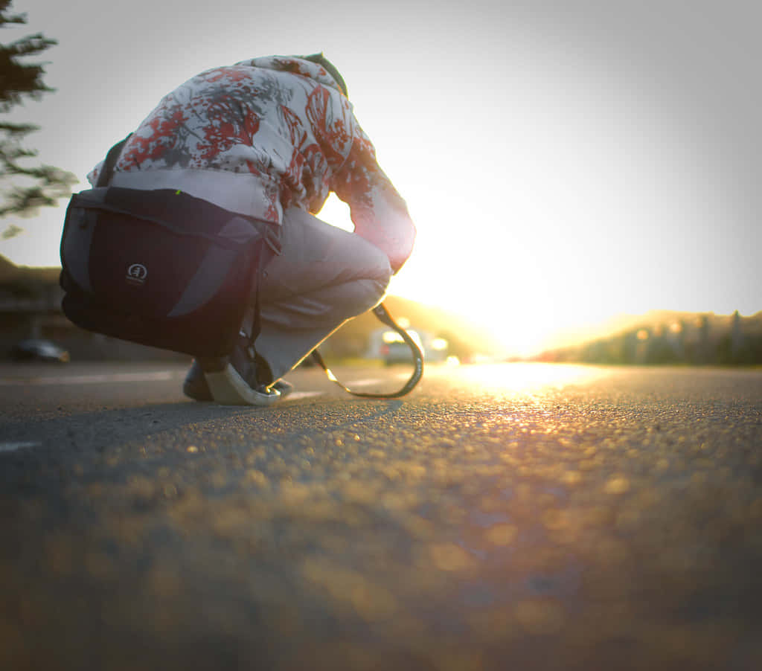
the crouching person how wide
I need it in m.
0.72 m

